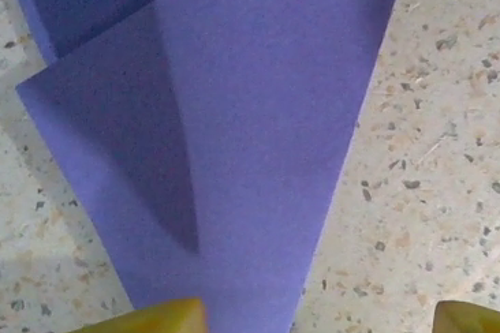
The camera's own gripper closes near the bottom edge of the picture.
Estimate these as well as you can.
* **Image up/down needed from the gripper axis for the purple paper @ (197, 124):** up
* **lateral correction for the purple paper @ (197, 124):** left 1 inch
